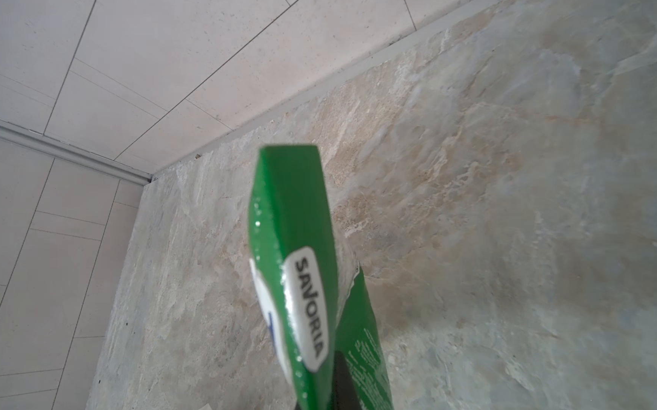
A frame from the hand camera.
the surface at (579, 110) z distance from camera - 156 millimetres.
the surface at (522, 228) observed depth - 154 millimetres.
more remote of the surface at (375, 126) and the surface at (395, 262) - The surface at (375, 126).
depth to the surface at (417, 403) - 158 millimetres.
